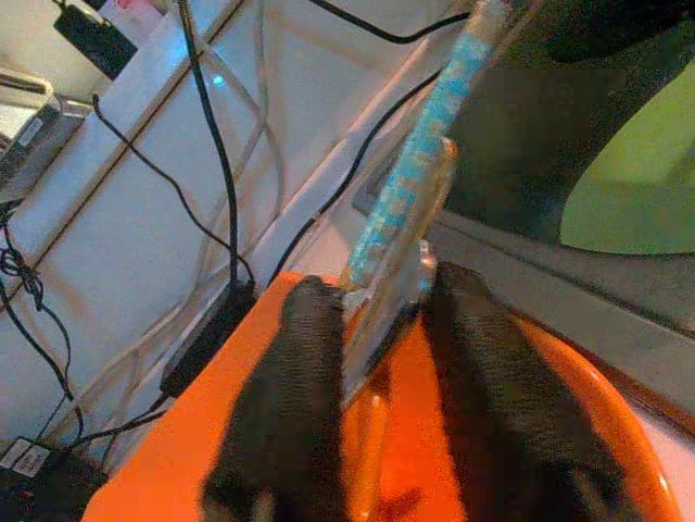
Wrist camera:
How far does the camera sit from point <47, 473>?
Answer:
17.3 in
Depth difference? point <83, 479> vs. point <653, 360>.
Answer:
13.3 in
What depth does the camera see point <508, 360> at?
Answer:
2.6 in
i need the depth for point <666, 488>
Answer:
3.5 in
Depth reading at point <618, 149>?
Answer:
13.8 in
distance camera point <154, 404>
Answer:
18.3 in
Based on this photo, what's the distance between point <666, 488> and point <508, 360>?
Answer:
2.3 in
